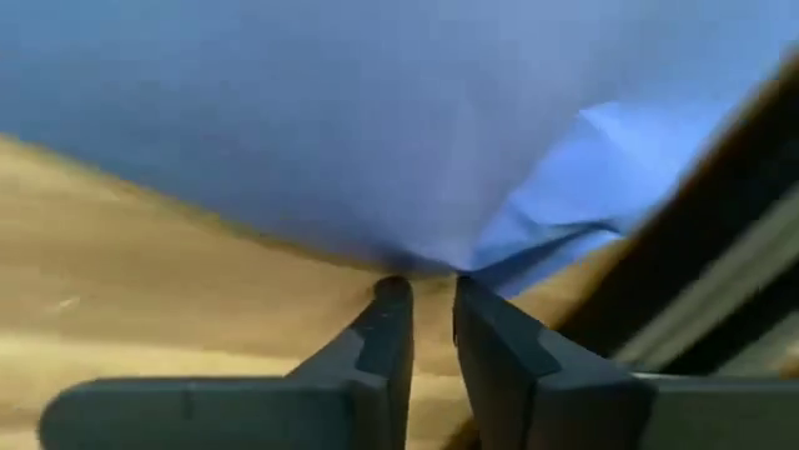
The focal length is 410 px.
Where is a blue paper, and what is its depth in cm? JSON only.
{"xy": [431, 256], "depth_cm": 10.9}
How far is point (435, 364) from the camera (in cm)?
13.8
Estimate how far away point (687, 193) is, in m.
0.108
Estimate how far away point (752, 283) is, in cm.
10.6
